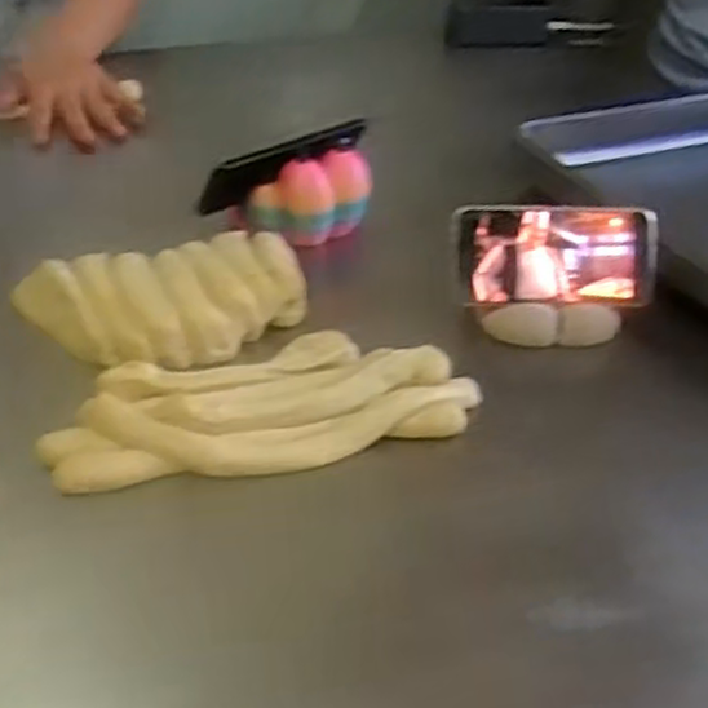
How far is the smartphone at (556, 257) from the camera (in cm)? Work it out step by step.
Edges: (456, 254), (657, 254)
Actual size parallel to the image plane ≈ 15.2 cm
Size in the image = 657 - 456 = 201 px
Focal length ≈ 980 px
Depth = focal length · actual size / size in the image = 980 · 15.2 / 201 = 74.1 cm
